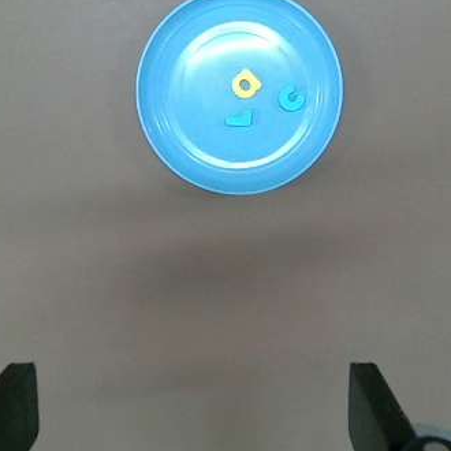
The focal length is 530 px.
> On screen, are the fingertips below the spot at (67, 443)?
No.
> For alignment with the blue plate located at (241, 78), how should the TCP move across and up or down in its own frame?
2 cm to the right and 12 cm up.
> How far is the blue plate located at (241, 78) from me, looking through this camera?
52 cm, roughly.
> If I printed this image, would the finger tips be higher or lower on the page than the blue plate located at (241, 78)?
The finger tips are lower in the image.
